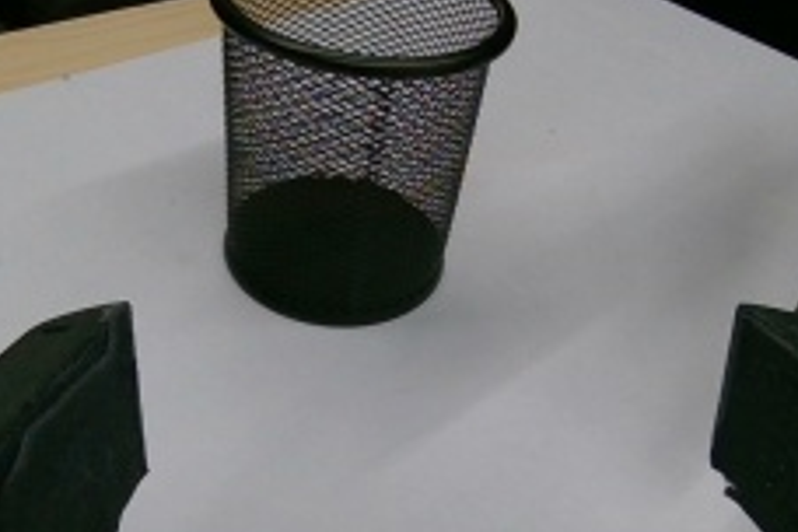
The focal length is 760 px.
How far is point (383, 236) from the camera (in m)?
0.243
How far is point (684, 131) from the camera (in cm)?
39.6
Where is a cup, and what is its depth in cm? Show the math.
Pixel: (365, 138)
Edges: (225, 133), (474, 133)
Apparent span = 474 - 225 = 249 px
True span ≈ 7.7 cm
Depth = focal length × true span / apparent span = 760 × 7.7 / 249 = 23.5 cm
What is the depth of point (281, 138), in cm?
22.0
